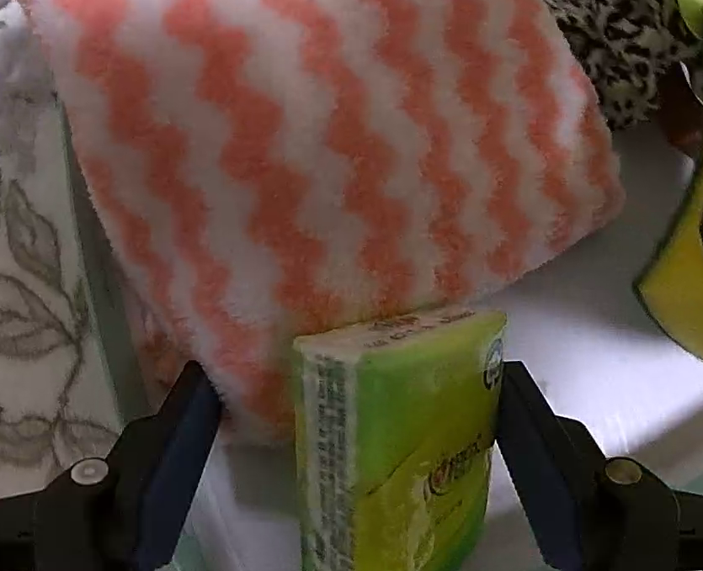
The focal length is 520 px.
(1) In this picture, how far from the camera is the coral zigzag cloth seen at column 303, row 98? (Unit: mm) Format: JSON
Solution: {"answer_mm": 87}
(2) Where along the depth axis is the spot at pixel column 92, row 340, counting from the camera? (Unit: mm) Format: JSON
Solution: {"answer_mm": 135}
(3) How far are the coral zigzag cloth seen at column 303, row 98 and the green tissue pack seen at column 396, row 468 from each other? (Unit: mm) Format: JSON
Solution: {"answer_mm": 66}
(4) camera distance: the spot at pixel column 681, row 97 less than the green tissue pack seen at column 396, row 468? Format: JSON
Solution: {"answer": false}
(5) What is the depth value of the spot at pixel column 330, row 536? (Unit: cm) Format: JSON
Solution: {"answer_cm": 8.8}
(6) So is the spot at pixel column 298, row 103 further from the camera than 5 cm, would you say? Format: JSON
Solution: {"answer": true}
